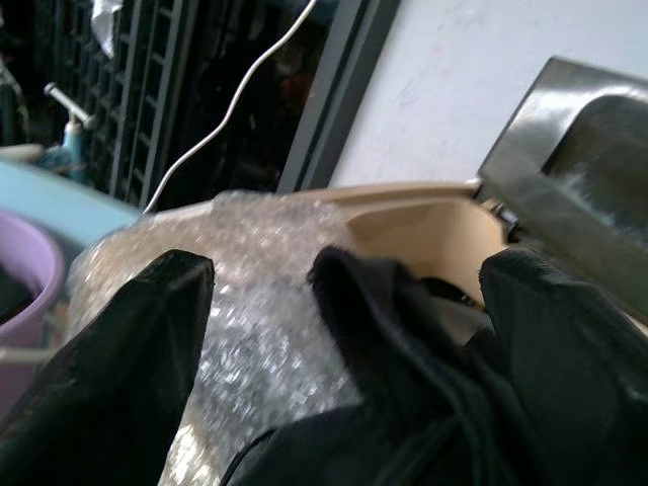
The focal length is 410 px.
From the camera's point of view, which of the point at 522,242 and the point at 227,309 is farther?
the point at 522,242

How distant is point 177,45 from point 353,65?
75.2cm

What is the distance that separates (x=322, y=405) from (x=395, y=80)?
2.234 feet

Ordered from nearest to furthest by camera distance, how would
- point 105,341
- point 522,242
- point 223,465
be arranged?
point 105,341 < point 223,465 < point 522,242

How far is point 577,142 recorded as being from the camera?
0.394 m

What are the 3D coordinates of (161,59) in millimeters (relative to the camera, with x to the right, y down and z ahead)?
(-518, -566, 1308)

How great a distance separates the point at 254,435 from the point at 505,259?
4.37 inches

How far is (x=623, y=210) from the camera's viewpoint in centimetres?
37.5

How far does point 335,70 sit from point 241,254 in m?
0.608

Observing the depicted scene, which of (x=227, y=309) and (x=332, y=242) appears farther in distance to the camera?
(x=332, y=242)

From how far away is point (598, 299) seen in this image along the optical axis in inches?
2.82

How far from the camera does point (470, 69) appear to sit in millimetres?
631

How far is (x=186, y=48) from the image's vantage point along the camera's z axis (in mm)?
1230

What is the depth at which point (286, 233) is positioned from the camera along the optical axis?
0.243 metres

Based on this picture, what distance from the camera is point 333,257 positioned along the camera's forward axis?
0.190 metres

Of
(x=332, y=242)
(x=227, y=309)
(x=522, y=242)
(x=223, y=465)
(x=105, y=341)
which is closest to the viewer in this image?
(x=105, y=341)

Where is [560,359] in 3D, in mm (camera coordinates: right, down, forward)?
(41, 21, 71)

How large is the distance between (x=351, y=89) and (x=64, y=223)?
0.534 meters

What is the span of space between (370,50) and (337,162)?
21.8cm

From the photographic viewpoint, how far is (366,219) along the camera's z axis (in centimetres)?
34.4

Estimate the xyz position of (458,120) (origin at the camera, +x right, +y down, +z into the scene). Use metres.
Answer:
(0.216, -0.187, 0.661)

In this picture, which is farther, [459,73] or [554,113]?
[459,73]

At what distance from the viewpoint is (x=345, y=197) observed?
331 millimetres
